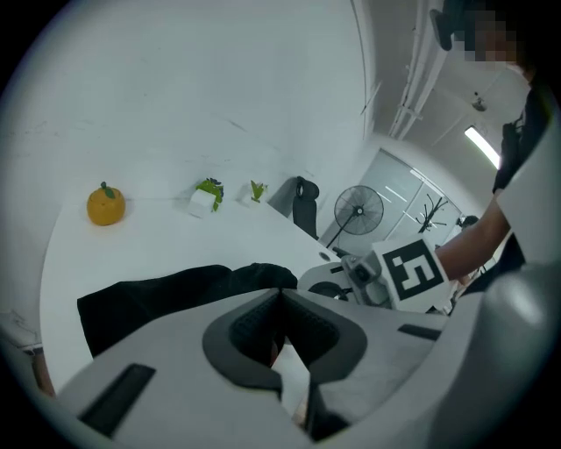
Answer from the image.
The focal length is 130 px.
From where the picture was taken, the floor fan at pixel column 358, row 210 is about 1.94 m away.
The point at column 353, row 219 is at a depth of 2.02 m.
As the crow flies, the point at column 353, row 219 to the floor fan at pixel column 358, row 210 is 0.17 m.
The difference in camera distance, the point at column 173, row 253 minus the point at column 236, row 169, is -0.28 m.
